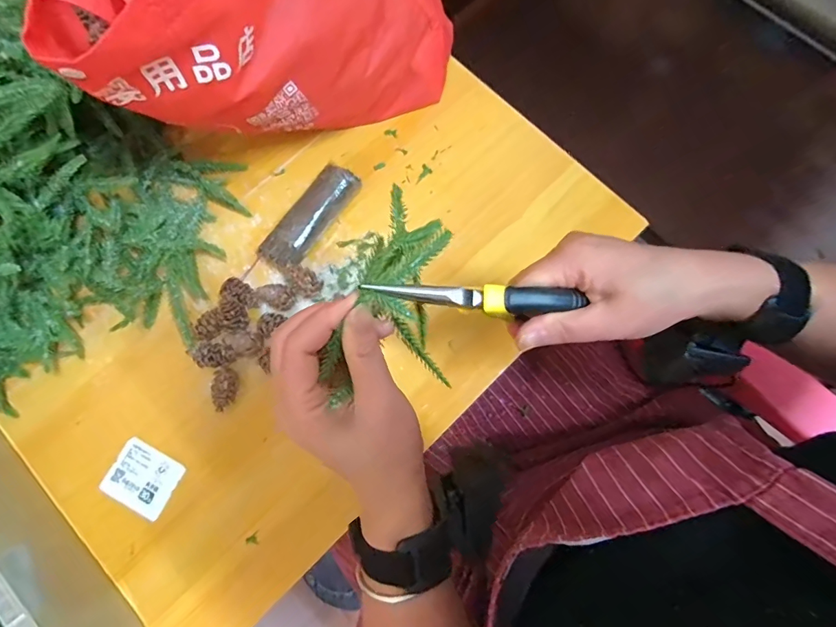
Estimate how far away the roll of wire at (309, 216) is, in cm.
41.9
